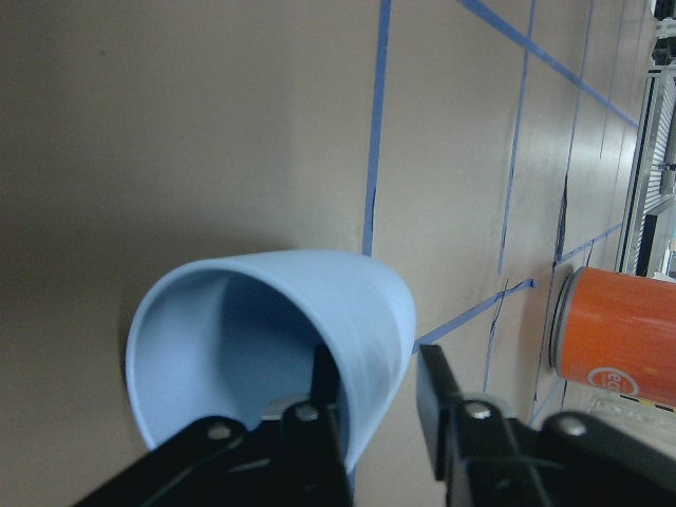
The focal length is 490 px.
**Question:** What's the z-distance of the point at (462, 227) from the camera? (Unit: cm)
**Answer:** 38.9 centimetres.

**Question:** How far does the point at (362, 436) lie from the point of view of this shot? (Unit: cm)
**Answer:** 14.6 centimetres.

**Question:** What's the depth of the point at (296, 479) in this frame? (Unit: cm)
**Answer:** 8.3 centimetres.

